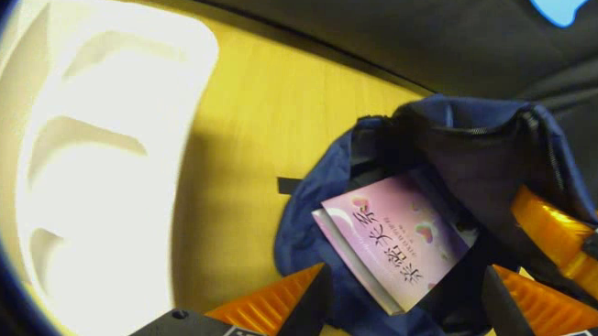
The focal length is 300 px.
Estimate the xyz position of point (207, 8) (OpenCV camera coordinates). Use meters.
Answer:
(-0.205, -0.316, 0.464)

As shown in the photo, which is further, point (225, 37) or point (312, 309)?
point (225, 37)

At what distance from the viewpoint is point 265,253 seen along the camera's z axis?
0.329 meters

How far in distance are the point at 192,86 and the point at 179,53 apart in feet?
0.105

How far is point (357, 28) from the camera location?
43.1cm

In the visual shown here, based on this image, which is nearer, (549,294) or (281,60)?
(549,294)

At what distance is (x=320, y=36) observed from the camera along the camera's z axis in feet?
1.543

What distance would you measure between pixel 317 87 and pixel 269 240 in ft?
0.994

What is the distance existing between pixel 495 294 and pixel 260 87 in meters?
0.426

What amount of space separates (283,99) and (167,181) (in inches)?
12.77

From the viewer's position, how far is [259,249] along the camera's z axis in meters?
0.328

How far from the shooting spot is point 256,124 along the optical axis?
0.409 m

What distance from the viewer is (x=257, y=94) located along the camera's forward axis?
0.434 meters

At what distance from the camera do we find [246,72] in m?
0.445

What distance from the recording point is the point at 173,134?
16.8 centimetres

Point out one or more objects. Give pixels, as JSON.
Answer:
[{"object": "pink book", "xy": [395, 239]}]

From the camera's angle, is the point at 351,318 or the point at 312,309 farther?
the point at 351,318

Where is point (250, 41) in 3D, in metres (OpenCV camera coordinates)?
(-0.103, -0.243, 0.478)
